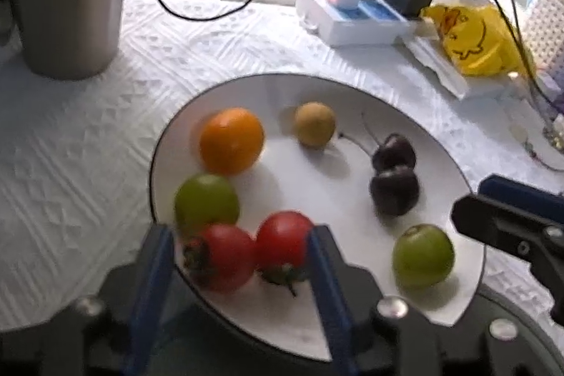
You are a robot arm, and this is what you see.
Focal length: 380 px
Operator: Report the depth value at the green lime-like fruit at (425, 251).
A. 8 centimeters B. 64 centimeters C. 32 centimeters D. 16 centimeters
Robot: D. 16 centimeters
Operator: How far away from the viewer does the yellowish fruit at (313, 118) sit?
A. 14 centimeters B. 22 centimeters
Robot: B. 22 centimeters
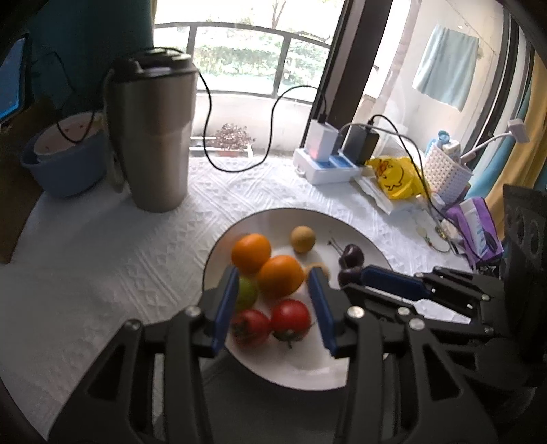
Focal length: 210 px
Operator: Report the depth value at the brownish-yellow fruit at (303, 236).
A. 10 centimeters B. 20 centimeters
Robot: B. 20 centimeters
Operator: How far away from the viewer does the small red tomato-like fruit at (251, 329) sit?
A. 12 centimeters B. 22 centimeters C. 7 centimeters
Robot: A. 12 centimeters
